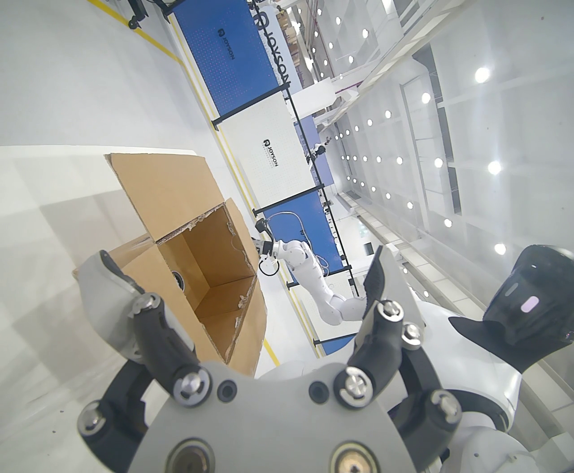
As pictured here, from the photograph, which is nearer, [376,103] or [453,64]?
[453,64]

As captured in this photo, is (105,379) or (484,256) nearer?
(105,379)

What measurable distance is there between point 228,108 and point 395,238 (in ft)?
20.999

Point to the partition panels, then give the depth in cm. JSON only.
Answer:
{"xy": [251, 58], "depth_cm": 266.5}

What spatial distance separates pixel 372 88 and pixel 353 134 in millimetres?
1391

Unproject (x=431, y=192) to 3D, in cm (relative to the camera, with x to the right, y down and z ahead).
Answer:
(408.0, -123.9, 544.6)

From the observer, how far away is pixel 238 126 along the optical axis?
9.843 feet

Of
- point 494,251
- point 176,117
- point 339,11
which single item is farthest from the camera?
point 339,11

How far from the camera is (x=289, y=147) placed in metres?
2.991

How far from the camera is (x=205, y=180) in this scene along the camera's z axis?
0.480 meters

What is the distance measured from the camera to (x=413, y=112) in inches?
202.96

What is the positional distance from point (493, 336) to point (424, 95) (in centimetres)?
629.4

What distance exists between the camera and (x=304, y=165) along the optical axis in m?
3.052

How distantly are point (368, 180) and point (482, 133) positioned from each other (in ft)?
12.300

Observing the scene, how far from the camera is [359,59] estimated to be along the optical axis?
18.363 feet

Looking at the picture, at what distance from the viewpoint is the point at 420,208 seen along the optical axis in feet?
19.319

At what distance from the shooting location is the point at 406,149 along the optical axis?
576.2 cm

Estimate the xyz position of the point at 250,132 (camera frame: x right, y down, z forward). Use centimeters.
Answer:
(-33.7, -152.2, 299.9)
